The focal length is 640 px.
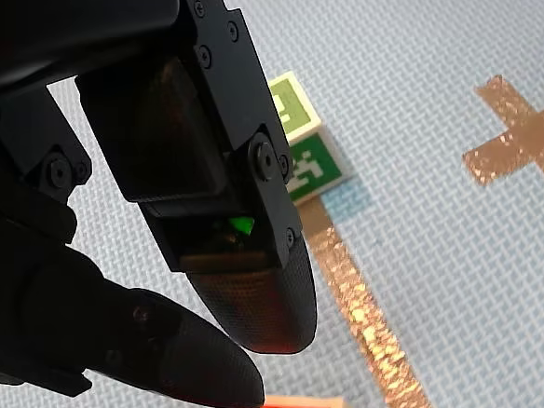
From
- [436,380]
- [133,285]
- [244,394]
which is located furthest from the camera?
[133,285]

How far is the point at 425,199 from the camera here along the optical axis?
21.4 cm

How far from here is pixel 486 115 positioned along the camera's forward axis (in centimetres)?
22.1

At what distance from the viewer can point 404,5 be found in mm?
274

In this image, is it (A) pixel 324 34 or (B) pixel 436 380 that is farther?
(A) pixel 324 34

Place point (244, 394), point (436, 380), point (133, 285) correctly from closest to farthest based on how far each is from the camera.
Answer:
point (244, 394) → point (436, 380) → point (133, 285)

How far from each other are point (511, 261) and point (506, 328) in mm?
23

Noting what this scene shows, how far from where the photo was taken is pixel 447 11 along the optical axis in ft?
0.85

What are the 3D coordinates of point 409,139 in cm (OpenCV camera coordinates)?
(5.1, -2.4, 23.0)

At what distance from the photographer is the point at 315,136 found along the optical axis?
212mm

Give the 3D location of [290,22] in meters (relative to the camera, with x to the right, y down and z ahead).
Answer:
(0.009, -0.089, 0.301)

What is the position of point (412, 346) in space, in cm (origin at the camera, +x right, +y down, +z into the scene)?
(4.3, 4.3, 18.7)

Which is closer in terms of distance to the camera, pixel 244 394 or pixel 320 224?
pixel 244 394

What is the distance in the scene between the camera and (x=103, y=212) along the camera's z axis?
279 millimetres

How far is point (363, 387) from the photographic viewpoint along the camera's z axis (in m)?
0.19

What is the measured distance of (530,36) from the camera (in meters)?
0.23

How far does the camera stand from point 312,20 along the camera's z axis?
295 millimetres

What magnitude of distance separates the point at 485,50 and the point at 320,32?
0.08 meters

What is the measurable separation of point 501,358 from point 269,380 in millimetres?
76

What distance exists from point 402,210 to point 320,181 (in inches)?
1.26

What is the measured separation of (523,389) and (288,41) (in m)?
0.20

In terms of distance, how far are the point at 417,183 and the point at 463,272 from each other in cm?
4.0

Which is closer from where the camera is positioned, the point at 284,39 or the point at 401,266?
the point at 401,266
